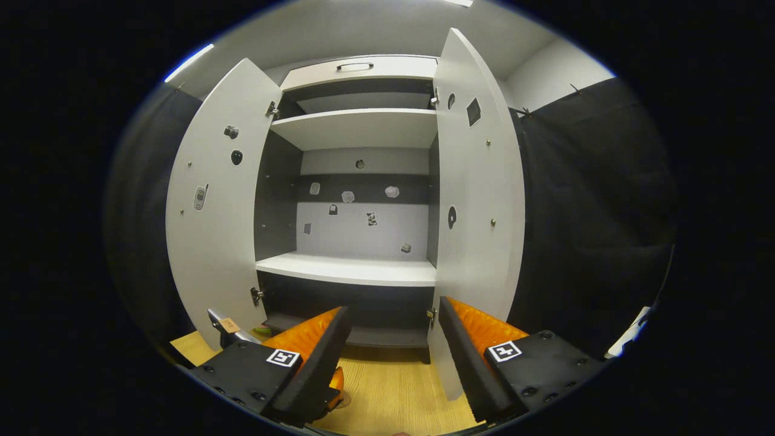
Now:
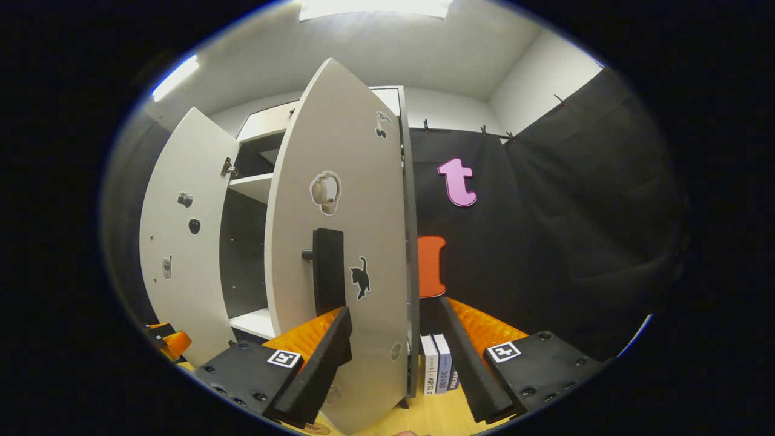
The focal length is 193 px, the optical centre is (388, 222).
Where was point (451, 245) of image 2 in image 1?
hidden
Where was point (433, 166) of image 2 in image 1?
hidden
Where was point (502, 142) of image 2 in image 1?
[519, 115]
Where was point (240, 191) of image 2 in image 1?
[278, 133]
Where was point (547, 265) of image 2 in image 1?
[553, 230]
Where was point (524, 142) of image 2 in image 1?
[539, 119]
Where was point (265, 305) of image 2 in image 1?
[293, 248]
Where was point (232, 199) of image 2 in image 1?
[271, 139]
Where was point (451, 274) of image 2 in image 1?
hidden
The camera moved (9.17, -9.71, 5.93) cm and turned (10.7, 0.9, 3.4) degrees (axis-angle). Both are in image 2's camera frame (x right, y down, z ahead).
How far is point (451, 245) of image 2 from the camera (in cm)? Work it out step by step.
Match in image 1: hidden, so can't triangulate
Estimated depth ≈ 77.8 cm
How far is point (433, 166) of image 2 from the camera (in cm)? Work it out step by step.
Match in image 1: hidden, so can't triangulate
Estimated depth ≈ 85.2 cm
